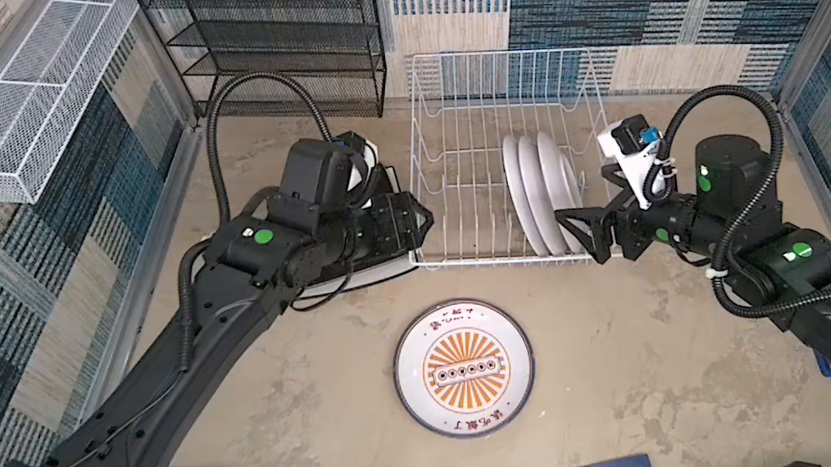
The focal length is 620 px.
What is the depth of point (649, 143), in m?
0.633
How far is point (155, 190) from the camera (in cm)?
114.1
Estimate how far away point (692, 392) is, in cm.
87.2
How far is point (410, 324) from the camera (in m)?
0.922
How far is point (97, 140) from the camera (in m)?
0.965
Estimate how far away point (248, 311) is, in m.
0.495
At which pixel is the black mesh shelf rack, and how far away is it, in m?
(256, 24), 1.117 m
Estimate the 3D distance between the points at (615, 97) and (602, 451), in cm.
68.2
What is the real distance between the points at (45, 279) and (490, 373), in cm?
62.1
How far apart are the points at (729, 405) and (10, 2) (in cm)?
108.9
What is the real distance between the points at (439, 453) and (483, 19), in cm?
71.2
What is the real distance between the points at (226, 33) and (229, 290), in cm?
75.6
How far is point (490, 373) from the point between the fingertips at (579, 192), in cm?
31.3
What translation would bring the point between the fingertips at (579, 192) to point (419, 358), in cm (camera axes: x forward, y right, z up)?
14.7, -20.4, -24.6
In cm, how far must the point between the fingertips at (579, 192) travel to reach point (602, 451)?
36.1
